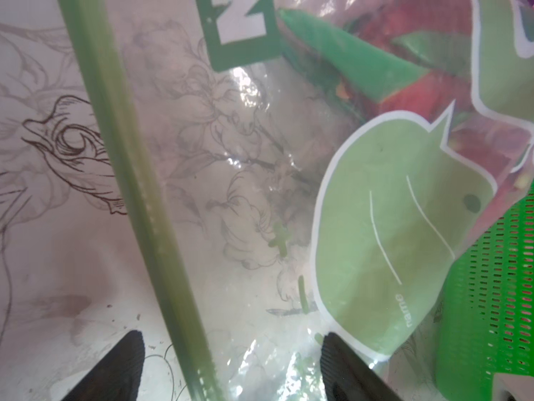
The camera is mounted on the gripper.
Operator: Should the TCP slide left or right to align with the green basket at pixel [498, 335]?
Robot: right
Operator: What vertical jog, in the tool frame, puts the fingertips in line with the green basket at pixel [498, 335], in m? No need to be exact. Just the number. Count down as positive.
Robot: 0.16
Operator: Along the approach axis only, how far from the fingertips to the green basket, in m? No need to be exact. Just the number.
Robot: 0.13
